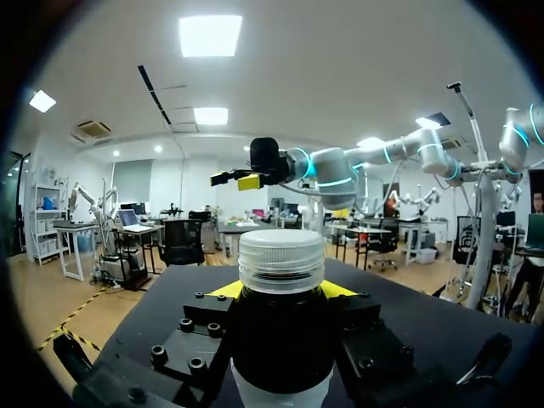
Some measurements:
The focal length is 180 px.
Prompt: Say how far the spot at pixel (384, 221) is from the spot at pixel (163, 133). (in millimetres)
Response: 4467 millimetres.

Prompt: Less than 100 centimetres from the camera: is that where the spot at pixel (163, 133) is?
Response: No.

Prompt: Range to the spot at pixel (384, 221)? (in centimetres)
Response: 330.0 centimetres.

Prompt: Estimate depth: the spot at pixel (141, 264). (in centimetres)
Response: 168.6 centimetres.

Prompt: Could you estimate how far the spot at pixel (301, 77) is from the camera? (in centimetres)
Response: 144.7 centimetres.

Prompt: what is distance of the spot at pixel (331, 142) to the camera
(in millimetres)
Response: 3020 millimetres.

